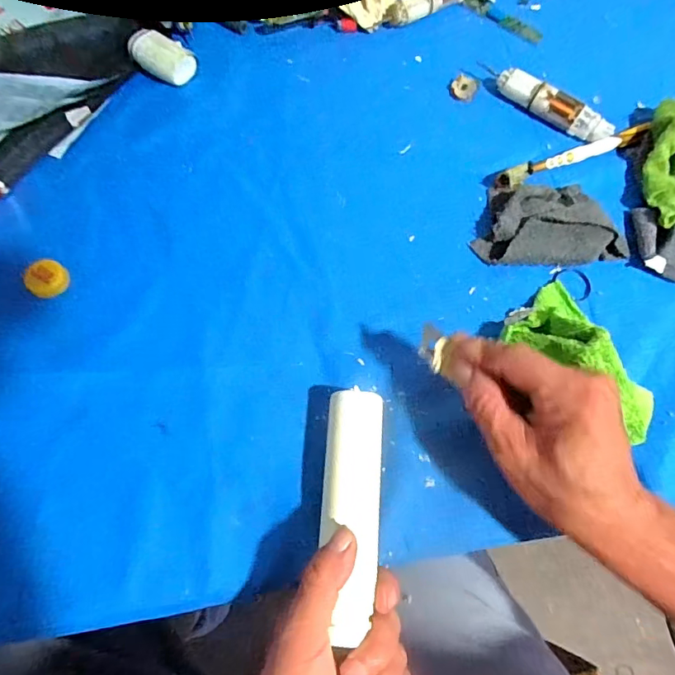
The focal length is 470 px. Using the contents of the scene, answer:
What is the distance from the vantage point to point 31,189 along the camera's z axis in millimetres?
395

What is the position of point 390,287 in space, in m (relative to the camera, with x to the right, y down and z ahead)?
(0.041, -0.039, 0.368)

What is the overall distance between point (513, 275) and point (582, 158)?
0.139 meters

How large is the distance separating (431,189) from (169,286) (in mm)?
230

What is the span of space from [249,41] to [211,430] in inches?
14.90

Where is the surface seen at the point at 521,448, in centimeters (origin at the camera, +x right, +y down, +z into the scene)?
(9.9, 6.0, 25.3)

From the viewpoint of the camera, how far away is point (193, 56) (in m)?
0.438

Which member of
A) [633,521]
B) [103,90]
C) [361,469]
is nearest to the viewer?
[633,521]

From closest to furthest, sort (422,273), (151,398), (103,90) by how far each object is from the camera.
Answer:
1. (151,398)
2. (422,273)
3. (103,90)

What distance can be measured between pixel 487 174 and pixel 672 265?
0.538 feet

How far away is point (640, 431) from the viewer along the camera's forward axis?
318 mm

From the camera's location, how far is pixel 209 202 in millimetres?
393

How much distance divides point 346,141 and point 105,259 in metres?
0.228

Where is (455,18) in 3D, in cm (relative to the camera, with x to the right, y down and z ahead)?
(12.1, -32.7, 48.3)

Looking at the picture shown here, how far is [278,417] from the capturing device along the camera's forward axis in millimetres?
328

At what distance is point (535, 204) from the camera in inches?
14.99

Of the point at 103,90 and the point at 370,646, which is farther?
the point at 103,90

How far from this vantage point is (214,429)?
1.072ft

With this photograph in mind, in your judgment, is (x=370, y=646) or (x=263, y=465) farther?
(x=263, y=465)

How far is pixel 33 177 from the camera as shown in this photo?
0.398 metres

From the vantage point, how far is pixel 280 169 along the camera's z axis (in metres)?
0.407

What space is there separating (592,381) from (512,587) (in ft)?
2.694

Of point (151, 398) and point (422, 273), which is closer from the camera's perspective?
point (151, 398)
